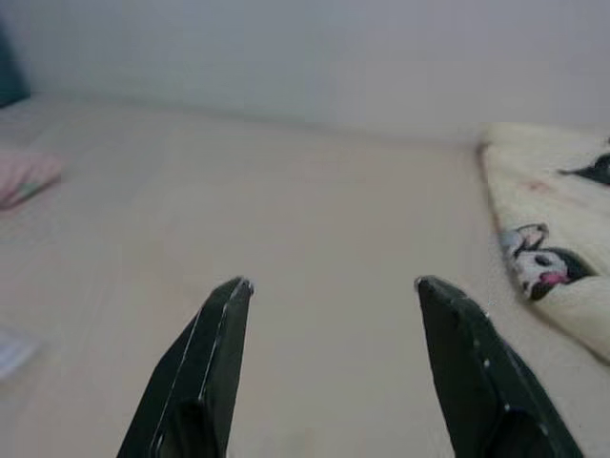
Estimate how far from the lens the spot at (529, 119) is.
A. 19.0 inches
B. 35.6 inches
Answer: B
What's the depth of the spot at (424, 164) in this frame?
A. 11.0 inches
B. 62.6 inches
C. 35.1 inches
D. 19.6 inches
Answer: C
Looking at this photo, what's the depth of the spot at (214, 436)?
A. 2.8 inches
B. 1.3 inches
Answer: A
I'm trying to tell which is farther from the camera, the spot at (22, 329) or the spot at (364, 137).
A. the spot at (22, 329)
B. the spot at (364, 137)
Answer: B
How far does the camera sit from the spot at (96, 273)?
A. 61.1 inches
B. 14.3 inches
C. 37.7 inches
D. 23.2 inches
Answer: D
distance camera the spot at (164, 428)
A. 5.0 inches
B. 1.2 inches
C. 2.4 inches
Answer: C
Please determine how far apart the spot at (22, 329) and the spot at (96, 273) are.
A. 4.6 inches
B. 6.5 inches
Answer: A
